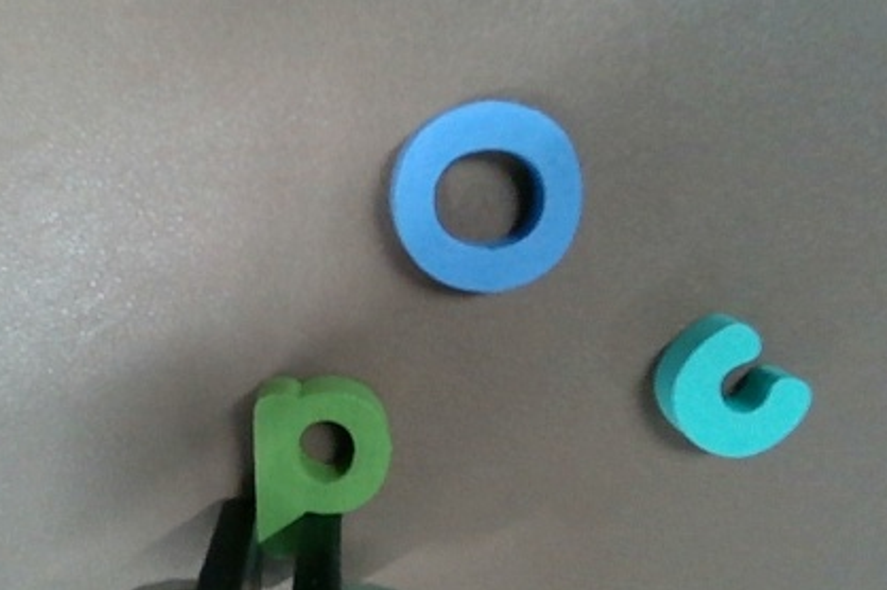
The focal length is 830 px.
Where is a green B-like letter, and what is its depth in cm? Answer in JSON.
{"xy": [293, 487], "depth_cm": 14.9}
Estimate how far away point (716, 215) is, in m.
0.149
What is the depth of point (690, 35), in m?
0.142
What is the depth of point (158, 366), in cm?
15.3
